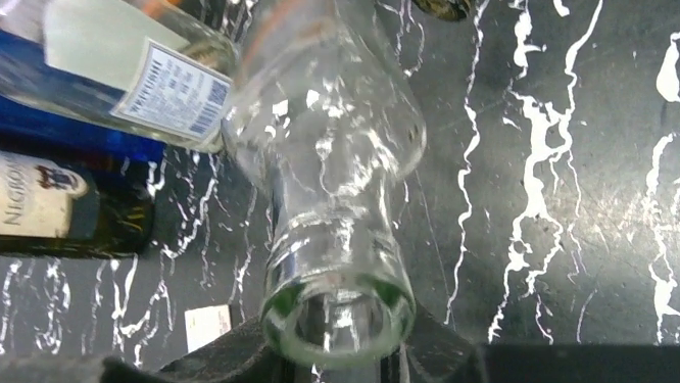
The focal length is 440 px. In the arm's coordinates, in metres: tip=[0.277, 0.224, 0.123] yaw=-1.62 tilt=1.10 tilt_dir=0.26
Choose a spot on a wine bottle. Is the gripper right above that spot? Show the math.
Wine bottle: at (25, 205)
Going straight down, the gripper lands at: (457, 286)
Error right in the picture ≈ -0.256 m
Error up in the picture ≈ 0.055 m
Picture right, in the arm's axes = (cos(yaw), sin(yaw)) = (cos(-1.62), sin(-1.62)) = (-0.049, -0.999)
Picture up, in the arm's axes = (-sin(yaw), cos(yaw)) = (0.999, -0.049)
Move = error right × picture right + error up × picture up = -0.256 × (-0.049, -0.999) + 0.055 × (0.999, -0.049) = (0.067, 0.253) m
Target = tip + move = (0.277, 0.224) + (0.067, 0.253) = (0.344, 0.477) m
Length of the move = √(0.067² + 0.253²) = 0.262 m
Lined up (within 0.02 m)? 0.262 ≥ 0.02, so no
